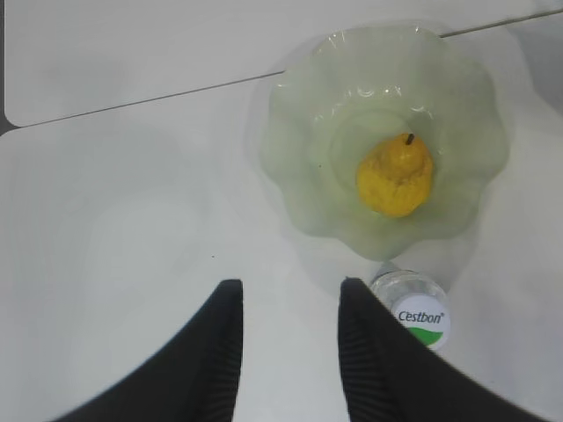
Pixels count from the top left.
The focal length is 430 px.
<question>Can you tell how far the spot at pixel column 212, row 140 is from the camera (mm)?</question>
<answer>479</answer>
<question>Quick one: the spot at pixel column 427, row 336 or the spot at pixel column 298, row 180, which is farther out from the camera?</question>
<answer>spot at pixel column 298, row 180</answer>
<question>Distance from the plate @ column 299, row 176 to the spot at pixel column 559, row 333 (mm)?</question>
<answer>268</answer>
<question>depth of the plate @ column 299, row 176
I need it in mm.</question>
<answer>424</answer>
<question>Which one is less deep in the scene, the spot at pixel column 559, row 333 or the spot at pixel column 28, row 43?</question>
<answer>spot at pixel column 559, row 333</answer>
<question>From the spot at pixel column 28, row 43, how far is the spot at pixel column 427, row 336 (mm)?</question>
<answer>576</answer>
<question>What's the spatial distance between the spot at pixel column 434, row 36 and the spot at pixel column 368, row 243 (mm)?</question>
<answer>198</answer>
